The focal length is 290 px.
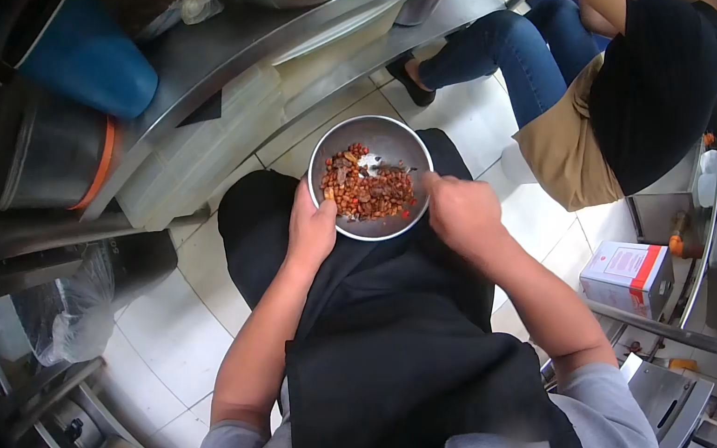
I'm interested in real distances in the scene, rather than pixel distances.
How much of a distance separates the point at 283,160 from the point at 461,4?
0.692 metres

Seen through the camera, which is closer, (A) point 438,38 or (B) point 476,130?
(A) point 438,38

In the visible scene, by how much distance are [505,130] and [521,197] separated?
233 mm

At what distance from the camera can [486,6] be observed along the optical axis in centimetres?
61.5

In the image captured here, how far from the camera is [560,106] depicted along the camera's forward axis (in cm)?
40.6

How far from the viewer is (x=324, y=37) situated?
1.205ft

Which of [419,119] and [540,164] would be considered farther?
[419,119]

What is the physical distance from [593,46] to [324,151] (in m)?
0.669

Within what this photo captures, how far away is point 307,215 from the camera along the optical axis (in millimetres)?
380

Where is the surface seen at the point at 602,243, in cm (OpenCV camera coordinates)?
(106.0, 9.3, 91.8)

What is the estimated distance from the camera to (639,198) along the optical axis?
87.6 cm

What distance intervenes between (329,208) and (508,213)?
697 millimetres

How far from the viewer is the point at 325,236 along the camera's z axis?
0.383m

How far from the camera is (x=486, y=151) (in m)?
0.820

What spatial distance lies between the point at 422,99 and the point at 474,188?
1.772 ft

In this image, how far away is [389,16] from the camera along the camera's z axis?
506 millimetres

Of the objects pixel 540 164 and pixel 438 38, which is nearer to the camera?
pixel 540 164

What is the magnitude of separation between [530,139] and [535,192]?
16.57 inches

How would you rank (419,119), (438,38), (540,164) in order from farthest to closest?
(419,119)
(438,38)
(540,164)

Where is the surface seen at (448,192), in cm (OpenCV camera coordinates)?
(10.7, -3.8, 32.9)

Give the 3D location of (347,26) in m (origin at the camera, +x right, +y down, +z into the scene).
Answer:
(-0.026, -0.308, 0.371)

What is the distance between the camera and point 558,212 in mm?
853

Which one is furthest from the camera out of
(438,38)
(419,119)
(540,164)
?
(419,119)
